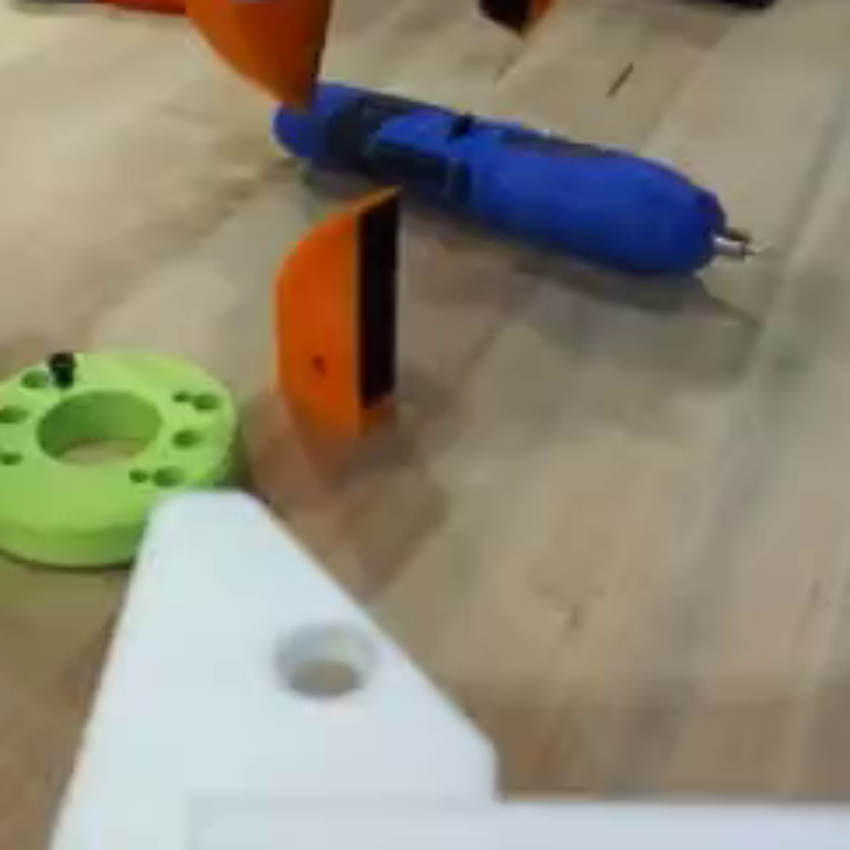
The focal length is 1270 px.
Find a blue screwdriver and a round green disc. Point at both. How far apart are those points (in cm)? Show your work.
Blue screwdriver: pixel (589, 201), depth ~ 50.7 cm
Round green disc: pixel (68, 459), depth ~ 41.2 cm
Gap in the image plane ~ 20.1 cm
Depth gap = 50.7 - 41.2 = 9.5 cm
Straight-line distance = sqrt(gap in the image plane**2 + depth gap**2) = sqrt(20.1**2 + 9.5**2) = 22.2 cm
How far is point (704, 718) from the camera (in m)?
0.350
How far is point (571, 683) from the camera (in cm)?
35.6
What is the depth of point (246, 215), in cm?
55.2
